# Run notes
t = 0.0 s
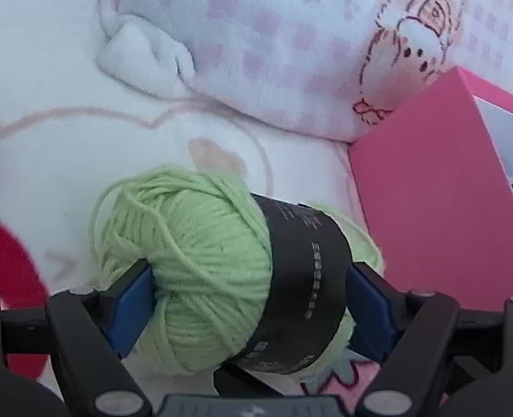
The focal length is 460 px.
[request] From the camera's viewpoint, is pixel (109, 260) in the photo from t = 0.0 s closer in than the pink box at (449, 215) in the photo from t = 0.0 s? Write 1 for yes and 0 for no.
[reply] 1
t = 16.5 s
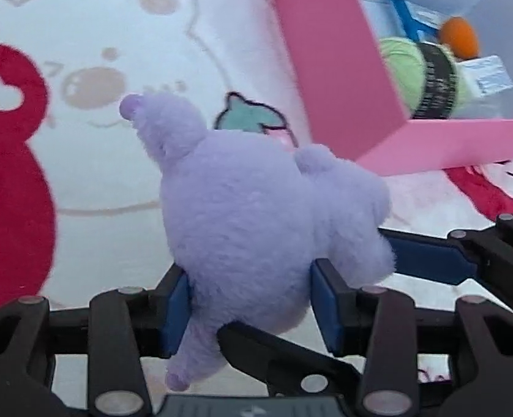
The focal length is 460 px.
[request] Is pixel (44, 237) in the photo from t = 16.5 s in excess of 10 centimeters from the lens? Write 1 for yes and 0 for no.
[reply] 1
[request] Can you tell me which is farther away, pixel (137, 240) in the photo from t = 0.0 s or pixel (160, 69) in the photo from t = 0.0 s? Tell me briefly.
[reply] I think pixel (160, 69) in the photo from t = 0.0 s.
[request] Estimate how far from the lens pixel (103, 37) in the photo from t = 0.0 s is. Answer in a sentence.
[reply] The camera is 24.2 centimeters from pixel (103, 37) in the photo from t = 0.0 s.
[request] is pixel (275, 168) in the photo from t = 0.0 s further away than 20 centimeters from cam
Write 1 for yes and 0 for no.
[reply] 1
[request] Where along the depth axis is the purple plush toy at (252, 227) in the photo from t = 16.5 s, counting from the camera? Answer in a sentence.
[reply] The camera is 14.1 centimeters from the purple plush toy at (252, 227) in the photo from t = 16.5 s.
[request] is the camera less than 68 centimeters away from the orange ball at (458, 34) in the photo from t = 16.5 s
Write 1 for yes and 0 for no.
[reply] 1
